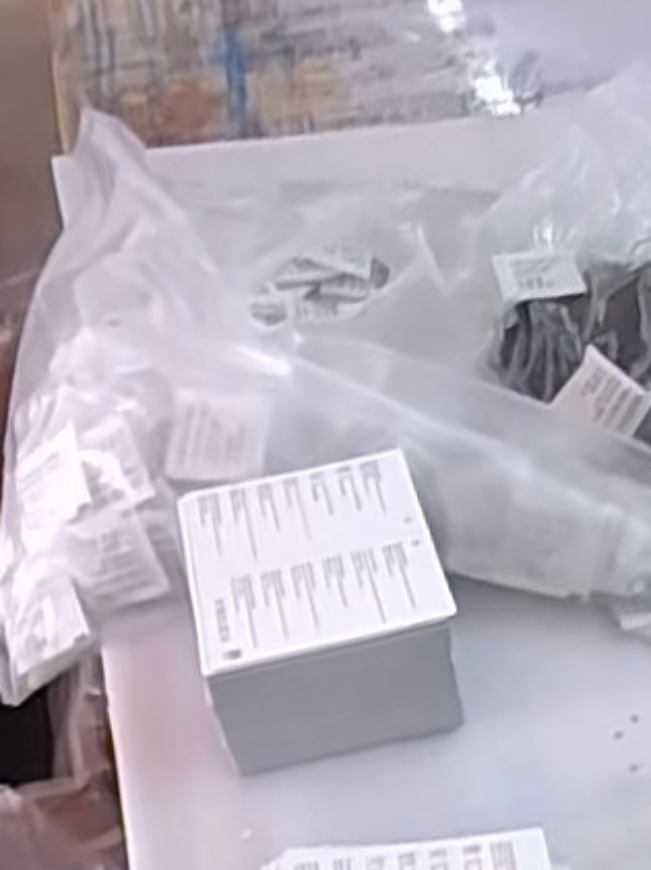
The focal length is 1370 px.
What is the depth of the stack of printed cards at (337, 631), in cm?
52.8
